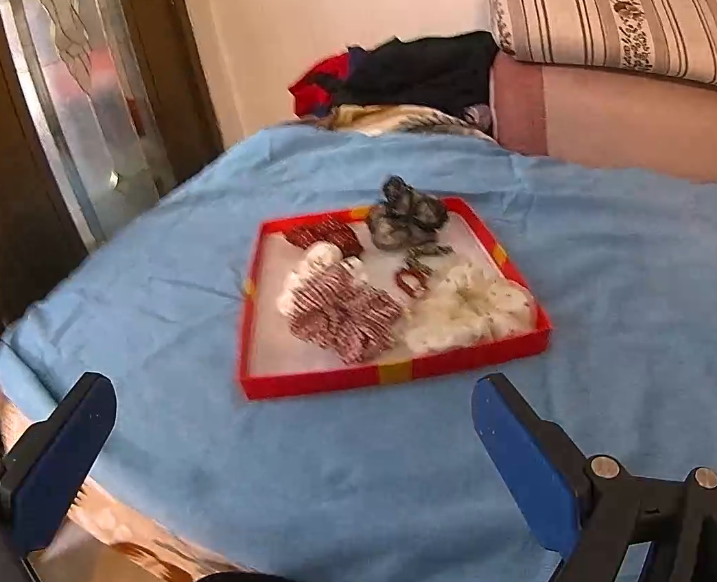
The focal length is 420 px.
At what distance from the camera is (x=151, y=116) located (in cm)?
99.4

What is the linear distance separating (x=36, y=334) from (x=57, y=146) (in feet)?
1.892

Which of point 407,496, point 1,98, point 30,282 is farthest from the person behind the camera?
point 30,282

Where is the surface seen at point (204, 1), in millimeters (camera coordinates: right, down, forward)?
(-451, -903, 1022)

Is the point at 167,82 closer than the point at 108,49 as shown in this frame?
No

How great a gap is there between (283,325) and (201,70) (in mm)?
1058

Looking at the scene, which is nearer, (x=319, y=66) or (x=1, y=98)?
(x=1, y=98)

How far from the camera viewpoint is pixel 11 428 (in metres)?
0.365

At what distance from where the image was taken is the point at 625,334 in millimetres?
351

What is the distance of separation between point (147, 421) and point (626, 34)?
0.887 metres

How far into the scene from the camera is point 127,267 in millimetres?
529

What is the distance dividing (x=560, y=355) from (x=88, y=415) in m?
0.359

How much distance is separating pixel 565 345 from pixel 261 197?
0.511 meters

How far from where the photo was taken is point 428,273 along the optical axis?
43.6 centimetres

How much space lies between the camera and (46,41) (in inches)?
25.13

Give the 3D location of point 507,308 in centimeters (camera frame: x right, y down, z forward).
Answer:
(13.1, 1.7, 35.4)

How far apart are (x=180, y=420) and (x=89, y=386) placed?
10.48 inches

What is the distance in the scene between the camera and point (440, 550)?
228 millimetres

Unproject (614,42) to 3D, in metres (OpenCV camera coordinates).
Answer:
(0.465, -0.406, 0.538)

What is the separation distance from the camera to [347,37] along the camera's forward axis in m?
0.997

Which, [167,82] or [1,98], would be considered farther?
[167,82]

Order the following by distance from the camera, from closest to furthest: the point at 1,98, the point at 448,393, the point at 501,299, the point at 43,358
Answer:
1. the point at 448,393
2. the point at 501,299
3. the point at 43,358
4. the point at 1,98

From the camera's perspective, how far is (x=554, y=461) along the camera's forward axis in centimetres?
7.6
